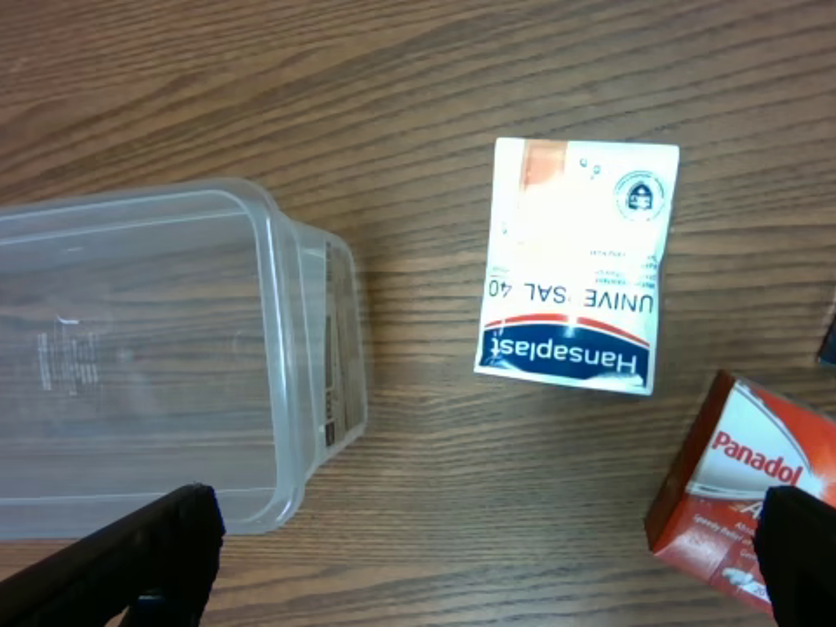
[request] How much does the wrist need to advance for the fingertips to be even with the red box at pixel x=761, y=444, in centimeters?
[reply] Roughly 12.3 cm
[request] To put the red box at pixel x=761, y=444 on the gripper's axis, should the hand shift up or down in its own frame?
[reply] Down
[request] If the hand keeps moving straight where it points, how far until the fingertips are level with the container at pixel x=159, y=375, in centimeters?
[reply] Roughly 21.0 cm
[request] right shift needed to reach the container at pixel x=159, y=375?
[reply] No
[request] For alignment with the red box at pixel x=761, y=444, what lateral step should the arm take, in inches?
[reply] 4.7 in to the right
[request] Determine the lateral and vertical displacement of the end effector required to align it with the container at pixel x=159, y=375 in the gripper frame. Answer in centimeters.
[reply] 18.9 cm to the left, 9.9 cm down
